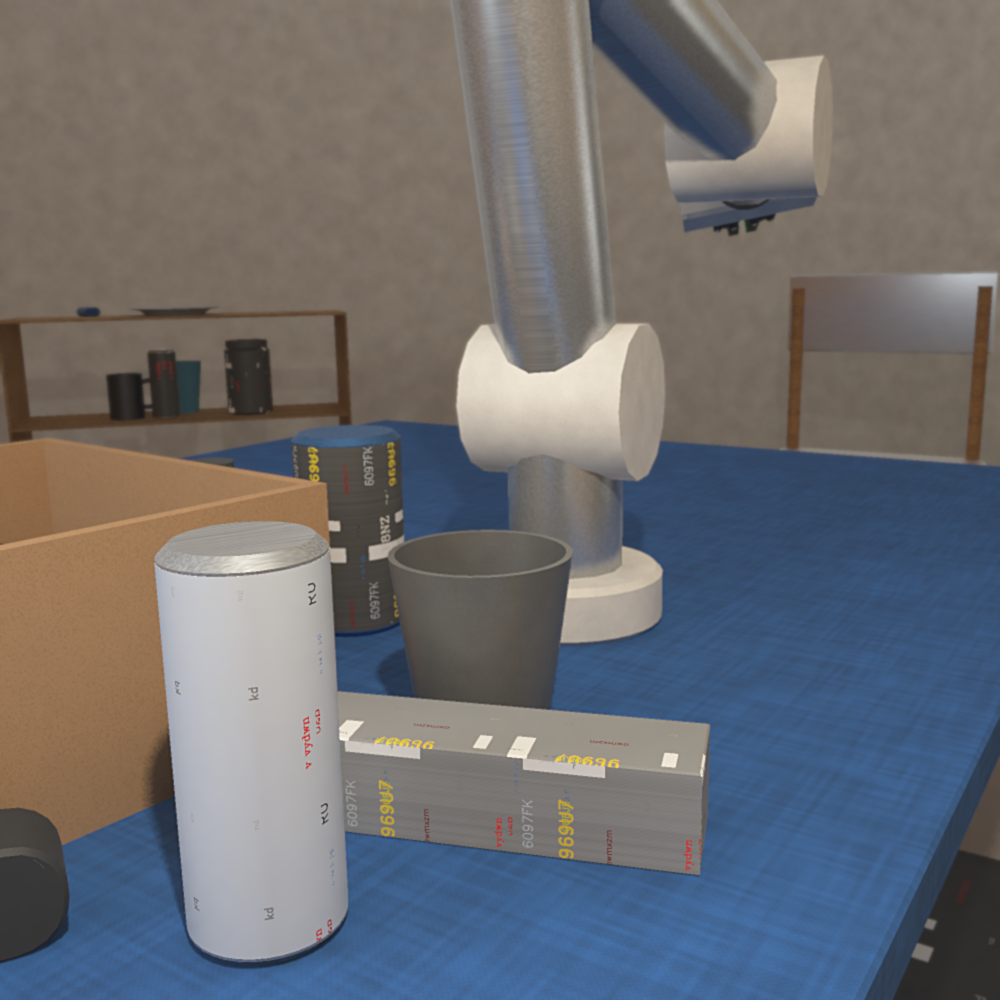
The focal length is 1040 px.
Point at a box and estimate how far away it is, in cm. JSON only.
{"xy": [526, 780], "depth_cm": 38.5}
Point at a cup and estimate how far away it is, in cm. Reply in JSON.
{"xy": [482, 615], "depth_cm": 43.9}
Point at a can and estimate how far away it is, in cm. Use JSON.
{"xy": [358, 518], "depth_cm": 61.8}
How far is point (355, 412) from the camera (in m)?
3.488
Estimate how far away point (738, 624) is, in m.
0.646
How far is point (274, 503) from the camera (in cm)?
46.4
